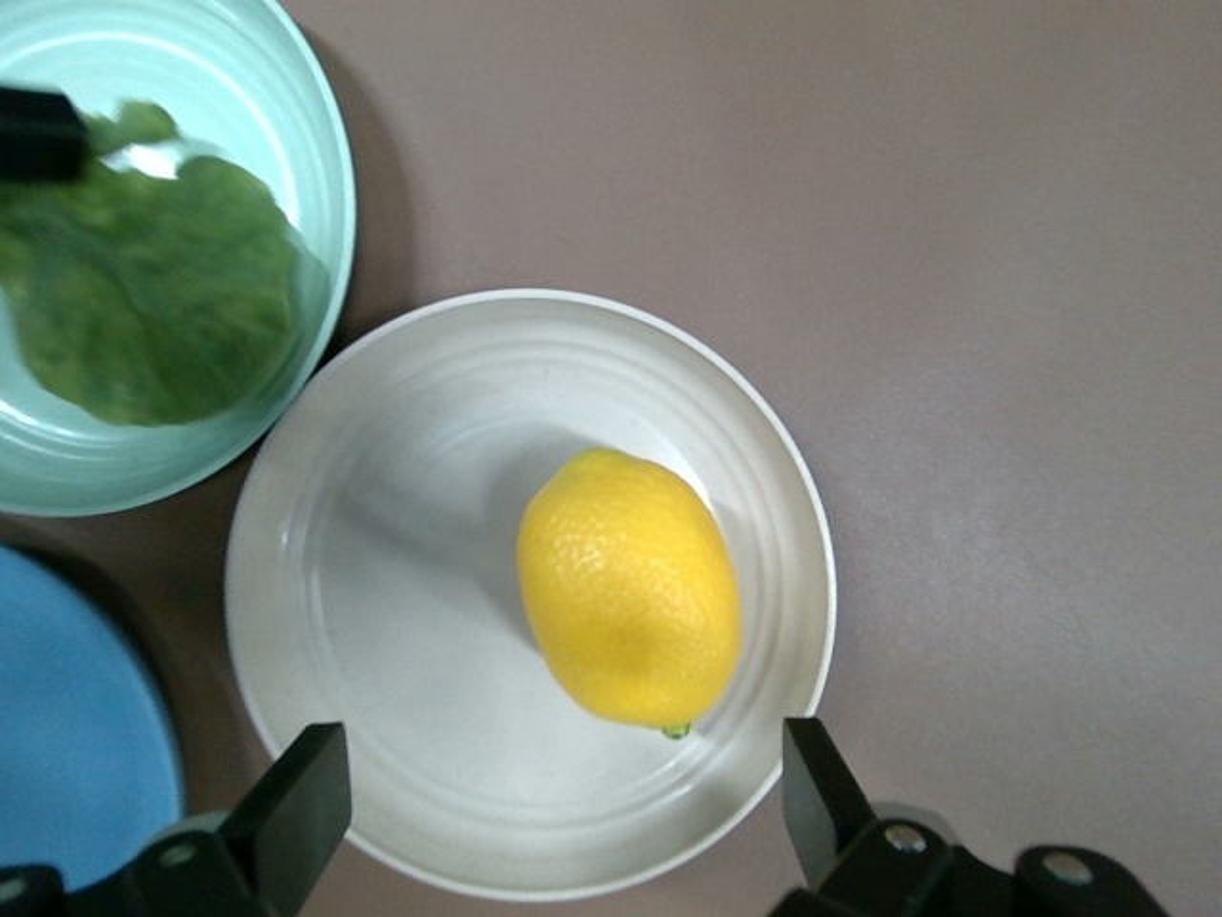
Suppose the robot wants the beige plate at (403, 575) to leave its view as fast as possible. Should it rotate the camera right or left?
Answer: Right.
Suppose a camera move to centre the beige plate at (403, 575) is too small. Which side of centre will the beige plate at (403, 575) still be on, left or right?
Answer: Left.
